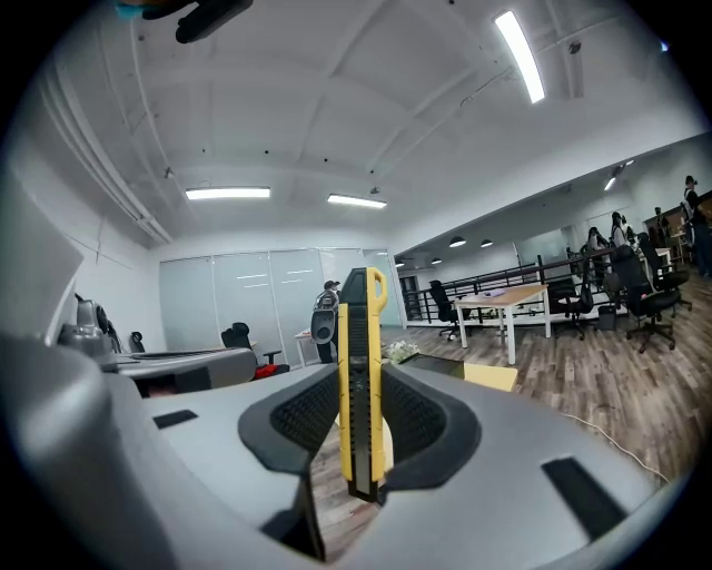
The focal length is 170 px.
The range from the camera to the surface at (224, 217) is 9.3 ft.
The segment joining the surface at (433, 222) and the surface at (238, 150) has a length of 13.7 ft.
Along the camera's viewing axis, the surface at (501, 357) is 5.6 ft out.
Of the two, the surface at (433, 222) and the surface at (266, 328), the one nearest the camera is the surface at (266, 328).
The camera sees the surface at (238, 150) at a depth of 6.6 ft.
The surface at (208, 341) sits 7.7 ft from the camera.
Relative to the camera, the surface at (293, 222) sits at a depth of 11.8 ft.
